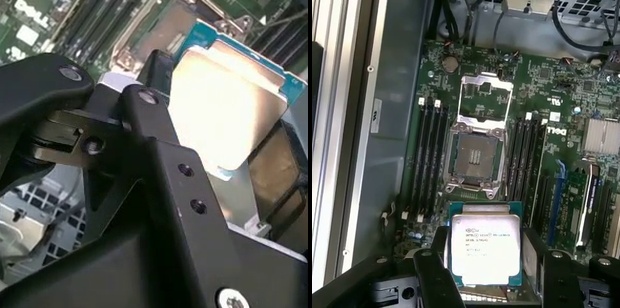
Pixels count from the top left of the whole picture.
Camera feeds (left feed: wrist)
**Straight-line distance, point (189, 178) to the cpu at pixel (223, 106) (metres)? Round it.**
0.06 m

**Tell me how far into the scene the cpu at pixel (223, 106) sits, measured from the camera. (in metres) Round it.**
0.14 m

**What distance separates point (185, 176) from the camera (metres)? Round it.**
0.09 m

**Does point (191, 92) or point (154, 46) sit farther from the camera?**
point (154, 46)

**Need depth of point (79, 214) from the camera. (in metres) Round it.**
0.44 m

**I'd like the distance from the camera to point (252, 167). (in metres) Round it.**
0.15 m

